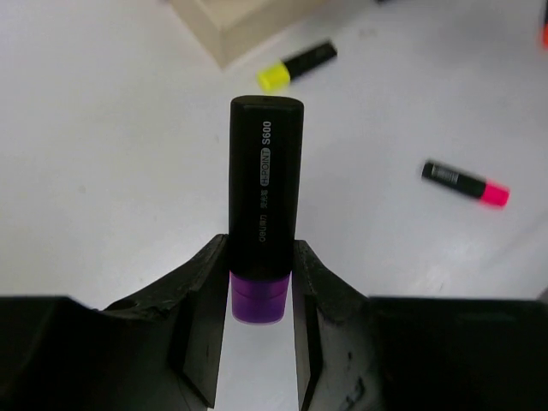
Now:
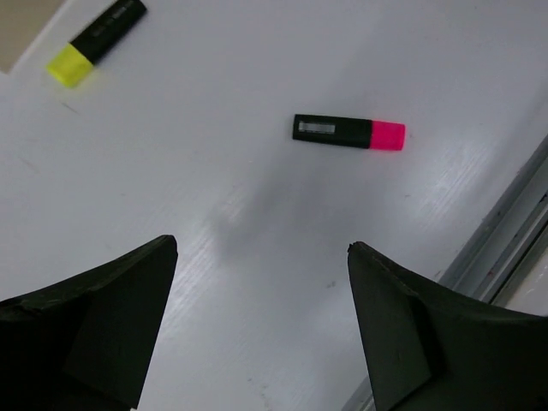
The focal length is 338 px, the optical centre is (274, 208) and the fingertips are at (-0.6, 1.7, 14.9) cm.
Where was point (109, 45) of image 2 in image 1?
[303, 71]
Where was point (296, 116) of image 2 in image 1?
[429, 163]
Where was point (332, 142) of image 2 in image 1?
[451, 186]
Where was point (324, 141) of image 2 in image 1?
[446, 186]
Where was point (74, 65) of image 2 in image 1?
[279, 77]
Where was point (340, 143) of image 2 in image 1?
[457, 188]
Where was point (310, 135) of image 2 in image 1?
[437, 179]
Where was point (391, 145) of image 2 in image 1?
[496, 201]
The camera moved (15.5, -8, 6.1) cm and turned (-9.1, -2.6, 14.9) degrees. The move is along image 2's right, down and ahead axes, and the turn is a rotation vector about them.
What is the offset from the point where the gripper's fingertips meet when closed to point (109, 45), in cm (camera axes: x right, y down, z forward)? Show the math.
Match in image 1: (303, 71)
Lens distortion: small
With the camera's turn undone = (303, 71) rotated by (9.1, 2.6, -14.9) degrees = (275, -2)
Shift in x = 275 - 109 = 166 px
Pixels from centre = 275 - 274 = 1 px
Depth = (focal length * move right - pixels from centre * move ahead) / shift = (338 * 15.5 - 1 * 6.1) / 166 = (5239 - 6.1) / 166 = 5232.9 / 166 = 31.5 cm
Right of the camera ≈ -15.6 cm
Down from the camera ≈ -15.4 cm
Offset = (right, down, depth) - fingertips = (-15.6, -15.4, 31.5) - (-0.6, 1.7, 14.9) = (-15.0, -17.1, 16.6) cm
Would the fingertips close on that exact spot? no
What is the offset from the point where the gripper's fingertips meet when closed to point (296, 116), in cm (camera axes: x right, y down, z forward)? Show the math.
Match in image 1: (429, 163)
Lens distortion: small
With the camera's turn undone = (429, 163) rotated by (9.1, 2.6, -14.9) degrees = (430, 62)
Shift in x = 430 - 296 = 134 px
Pixels from centre = 430 - 274 = 156 px
Depth = (focal length * move right - pixels from centre * move ahead) / shift = (338 * 15.5 - 156 * 6.1) / 134 = (5239 - 951.6) / 134 = 4287.4 / 134 = 32.0 cm
Right of the camera = (x - centre x) * depth / focal length = (296 - 274) * 32.0 / 338 = 2.1 cm
Down from the camera = (y - centre y) * depth / focal length = (116 - 208) * 32.0 / 338 = -8.7 cm
Offset = (right, down, depth) - fingertips = (2.1, -8.7, 32.0) - (-0.6, 1.7, 14.9) = (2.7, -10.4, 17.1) cm
Would the fingertips close on that exact spot? no
